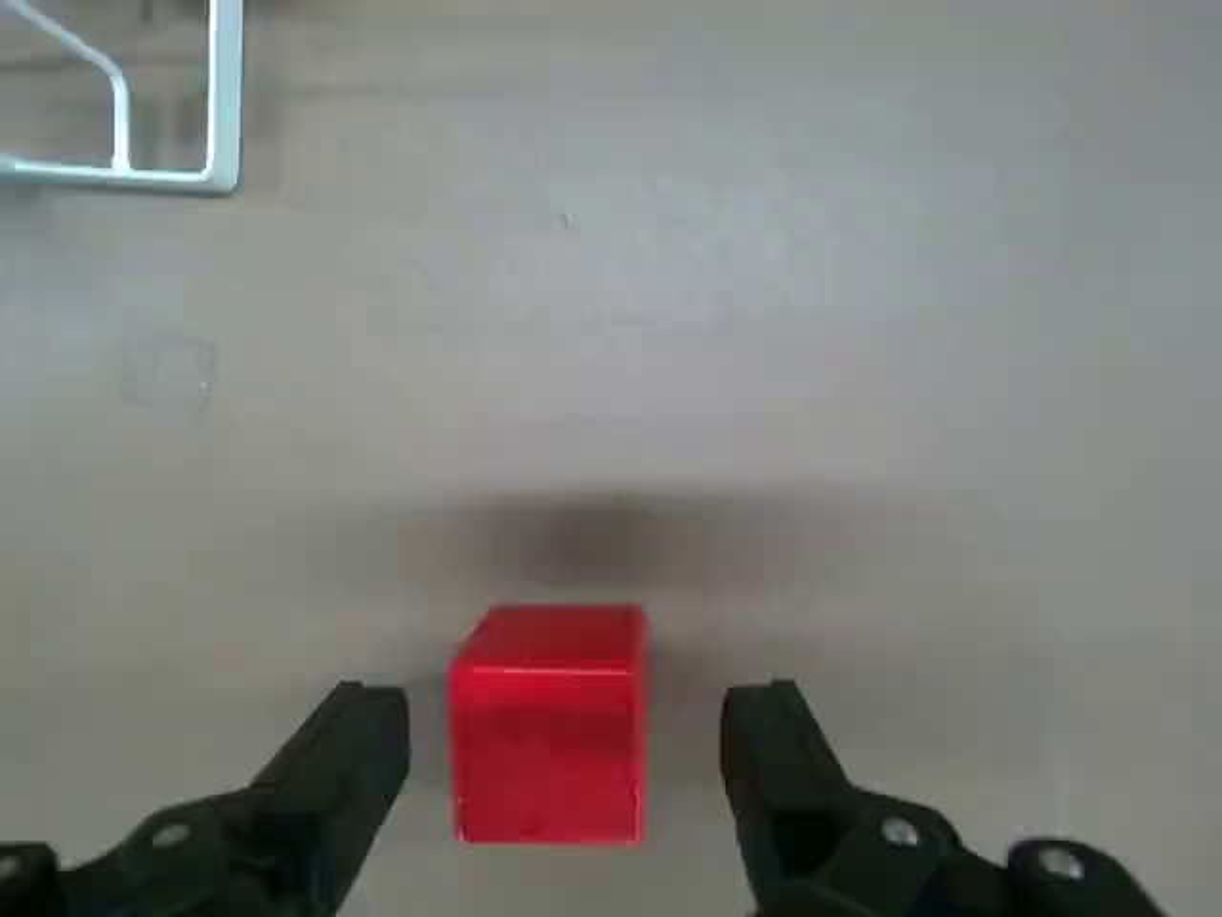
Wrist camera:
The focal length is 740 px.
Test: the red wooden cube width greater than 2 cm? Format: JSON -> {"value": true}
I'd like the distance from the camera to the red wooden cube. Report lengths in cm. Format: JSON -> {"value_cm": 18}
